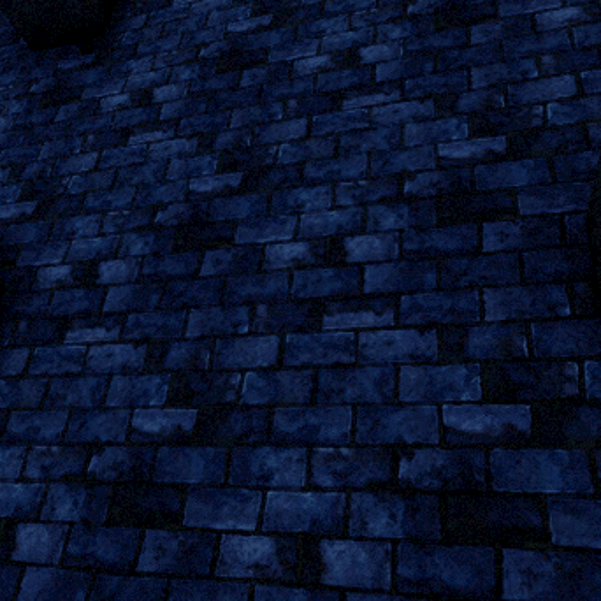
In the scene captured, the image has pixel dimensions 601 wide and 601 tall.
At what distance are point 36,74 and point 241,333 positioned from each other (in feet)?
10.9

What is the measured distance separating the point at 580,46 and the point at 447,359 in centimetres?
202

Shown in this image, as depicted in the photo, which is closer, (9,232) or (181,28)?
(9,232)

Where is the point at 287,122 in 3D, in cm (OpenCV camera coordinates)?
(-8, -109, 356)

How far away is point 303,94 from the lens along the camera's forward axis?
12.0 ft

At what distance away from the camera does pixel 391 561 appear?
210 centimetres

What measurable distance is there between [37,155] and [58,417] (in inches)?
85.1

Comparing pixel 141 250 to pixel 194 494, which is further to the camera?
pixel 141 250

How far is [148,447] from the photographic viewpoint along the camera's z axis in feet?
8.75

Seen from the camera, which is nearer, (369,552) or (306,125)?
(369,552)

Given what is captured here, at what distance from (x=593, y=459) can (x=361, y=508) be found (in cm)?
91

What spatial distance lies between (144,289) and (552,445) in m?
2.23

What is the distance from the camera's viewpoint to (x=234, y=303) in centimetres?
296

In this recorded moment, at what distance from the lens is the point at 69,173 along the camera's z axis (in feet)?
13.0

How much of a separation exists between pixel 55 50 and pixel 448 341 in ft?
13.9

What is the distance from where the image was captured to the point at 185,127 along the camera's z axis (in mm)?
3832

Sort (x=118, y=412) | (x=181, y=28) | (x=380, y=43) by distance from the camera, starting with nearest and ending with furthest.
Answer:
(x=118, y=412) < (x=380, y=43) < (x=181, y=28)

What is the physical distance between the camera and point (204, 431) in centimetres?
262

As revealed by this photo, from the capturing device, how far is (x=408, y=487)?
2217 millimetres

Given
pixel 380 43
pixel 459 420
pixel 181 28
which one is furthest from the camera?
pixel 181 28

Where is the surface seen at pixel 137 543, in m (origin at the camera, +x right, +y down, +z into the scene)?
(-0.71, 1.08, 2.43)

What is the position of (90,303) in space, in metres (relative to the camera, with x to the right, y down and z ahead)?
(-1.20, 0.03, 3.27)

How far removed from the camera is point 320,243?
2991 mm
